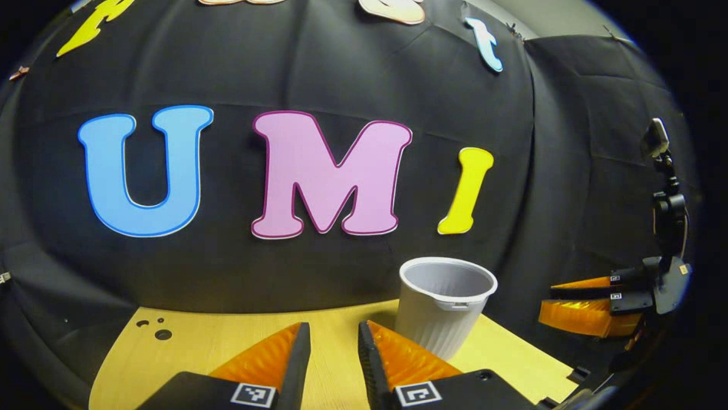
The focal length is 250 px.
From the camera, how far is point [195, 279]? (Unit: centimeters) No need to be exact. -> 44 centimeters
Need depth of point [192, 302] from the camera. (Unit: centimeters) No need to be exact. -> 45 centimeters
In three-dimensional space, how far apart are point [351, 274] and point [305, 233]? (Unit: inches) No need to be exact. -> 7 inches
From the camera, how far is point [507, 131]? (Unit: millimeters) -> 667 millimeters
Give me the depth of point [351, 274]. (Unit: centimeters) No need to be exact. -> 59 centimeters
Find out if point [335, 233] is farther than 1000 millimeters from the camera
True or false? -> false
